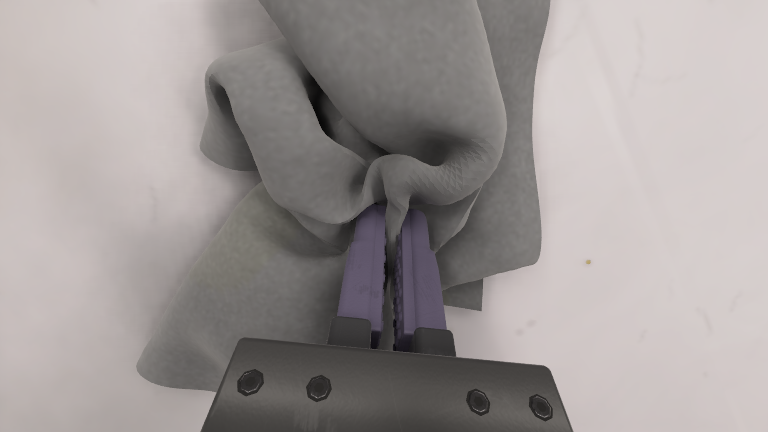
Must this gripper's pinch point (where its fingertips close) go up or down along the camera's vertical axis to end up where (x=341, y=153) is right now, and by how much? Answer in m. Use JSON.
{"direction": "up", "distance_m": 0.022}

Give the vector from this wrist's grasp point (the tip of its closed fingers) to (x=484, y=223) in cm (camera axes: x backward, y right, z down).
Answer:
(0.0, 4.0, 0.1)

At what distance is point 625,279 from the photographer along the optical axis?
160 mm

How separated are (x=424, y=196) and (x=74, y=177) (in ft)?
0.52

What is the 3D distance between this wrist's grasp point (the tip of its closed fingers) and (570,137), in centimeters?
9.0

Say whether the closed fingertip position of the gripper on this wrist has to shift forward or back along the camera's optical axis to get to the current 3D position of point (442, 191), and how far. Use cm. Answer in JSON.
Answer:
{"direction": "back", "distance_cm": 3.5}

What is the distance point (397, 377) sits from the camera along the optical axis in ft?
0.21

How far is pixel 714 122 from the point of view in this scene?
13.9 centimetres

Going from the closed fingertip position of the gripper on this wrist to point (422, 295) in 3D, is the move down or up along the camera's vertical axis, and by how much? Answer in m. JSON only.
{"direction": "down", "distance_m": 0.021}

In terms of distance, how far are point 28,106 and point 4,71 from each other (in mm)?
15

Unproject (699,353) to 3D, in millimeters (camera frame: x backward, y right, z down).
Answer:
(-174, 177, 77)

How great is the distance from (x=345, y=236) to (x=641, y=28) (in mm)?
150

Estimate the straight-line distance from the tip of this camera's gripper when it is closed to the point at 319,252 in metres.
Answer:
0.03

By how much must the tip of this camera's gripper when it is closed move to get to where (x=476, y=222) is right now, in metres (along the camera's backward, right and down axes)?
(-0.001, 0.036, 0.000)

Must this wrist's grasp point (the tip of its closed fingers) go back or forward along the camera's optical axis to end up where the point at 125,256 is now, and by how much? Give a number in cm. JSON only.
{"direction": "forward", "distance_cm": 2.0}

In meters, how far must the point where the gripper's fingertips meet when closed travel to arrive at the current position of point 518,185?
0.06

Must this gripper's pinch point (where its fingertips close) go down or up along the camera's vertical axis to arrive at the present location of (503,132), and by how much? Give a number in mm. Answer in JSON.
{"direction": "up", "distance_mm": 27}

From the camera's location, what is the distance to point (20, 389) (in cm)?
17.0

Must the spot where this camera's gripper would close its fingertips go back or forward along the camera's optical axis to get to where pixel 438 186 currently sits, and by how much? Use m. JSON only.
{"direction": "back", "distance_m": 0.036}

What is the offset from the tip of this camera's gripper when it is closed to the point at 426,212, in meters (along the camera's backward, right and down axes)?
(0.002, 0.015, -0.004)
